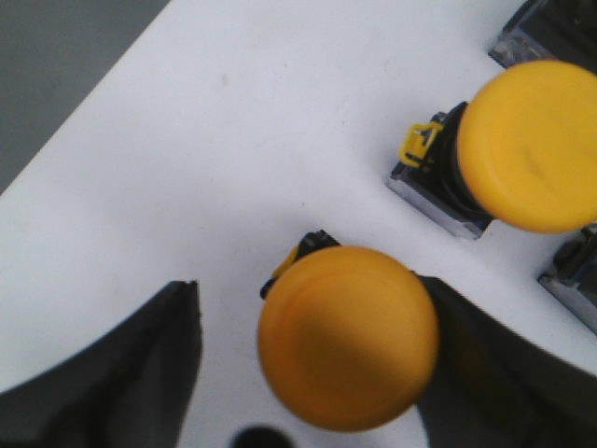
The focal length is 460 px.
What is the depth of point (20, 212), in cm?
17.2
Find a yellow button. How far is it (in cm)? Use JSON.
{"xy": [349, 330], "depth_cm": 9.6}
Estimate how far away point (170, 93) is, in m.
0.17
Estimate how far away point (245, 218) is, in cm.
17.3
